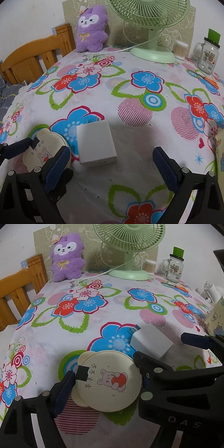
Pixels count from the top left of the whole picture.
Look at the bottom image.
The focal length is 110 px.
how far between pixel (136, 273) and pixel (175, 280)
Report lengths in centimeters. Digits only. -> 21.4
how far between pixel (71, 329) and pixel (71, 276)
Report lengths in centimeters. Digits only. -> 28.6
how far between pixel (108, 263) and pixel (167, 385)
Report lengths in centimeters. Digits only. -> 52.5
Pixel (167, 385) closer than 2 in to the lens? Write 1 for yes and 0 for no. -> 0
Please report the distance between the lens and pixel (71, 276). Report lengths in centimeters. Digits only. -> 33.1
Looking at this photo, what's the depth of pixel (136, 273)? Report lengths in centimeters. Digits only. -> 34.3
